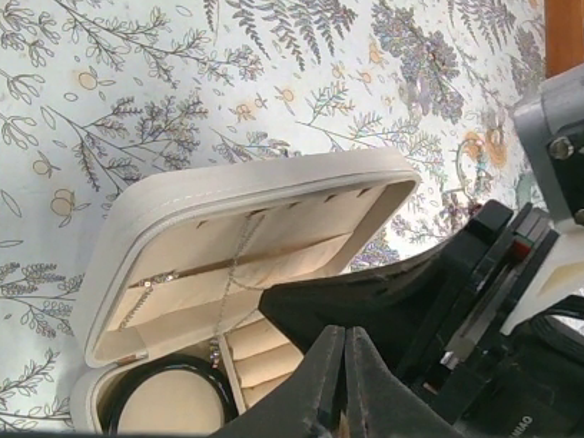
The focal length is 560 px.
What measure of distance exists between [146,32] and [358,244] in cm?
17.0

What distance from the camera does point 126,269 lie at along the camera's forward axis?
0.192m

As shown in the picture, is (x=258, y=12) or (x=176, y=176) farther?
(x=258, y=12)

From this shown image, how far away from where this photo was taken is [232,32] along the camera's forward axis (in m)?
0.374

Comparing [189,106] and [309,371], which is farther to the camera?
[189,106]

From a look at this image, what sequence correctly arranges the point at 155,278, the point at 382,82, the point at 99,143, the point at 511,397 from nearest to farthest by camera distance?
1. the point at 511,397
2. the point at 155,278
3. the point at 99,143
4. the point at 382,82

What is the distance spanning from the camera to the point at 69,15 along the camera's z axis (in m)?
0.309

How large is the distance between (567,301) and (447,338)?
4.4 centimetres

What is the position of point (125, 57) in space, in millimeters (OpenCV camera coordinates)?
(-90, -87, 323)

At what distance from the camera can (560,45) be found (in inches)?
26.00

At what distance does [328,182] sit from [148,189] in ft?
0.244

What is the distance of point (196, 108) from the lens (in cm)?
34.4

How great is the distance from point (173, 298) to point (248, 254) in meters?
0.040

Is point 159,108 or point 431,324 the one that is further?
point 159,108

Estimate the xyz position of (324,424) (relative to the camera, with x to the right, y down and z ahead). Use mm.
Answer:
(5, 32, 85)

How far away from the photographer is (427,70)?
50.4cm

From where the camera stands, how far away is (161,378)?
28.5 cm

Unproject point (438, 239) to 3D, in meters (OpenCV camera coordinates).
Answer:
(0.126, 0.018, 0.467)

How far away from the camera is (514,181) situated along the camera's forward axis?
1.856 feet

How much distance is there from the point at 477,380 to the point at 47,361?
19.7 cm

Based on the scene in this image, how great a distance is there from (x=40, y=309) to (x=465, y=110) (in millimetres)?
415

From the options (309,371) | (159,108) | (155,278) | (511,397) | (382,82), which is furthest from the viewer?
(382,82)

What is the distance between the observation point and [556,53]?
66.3 cm
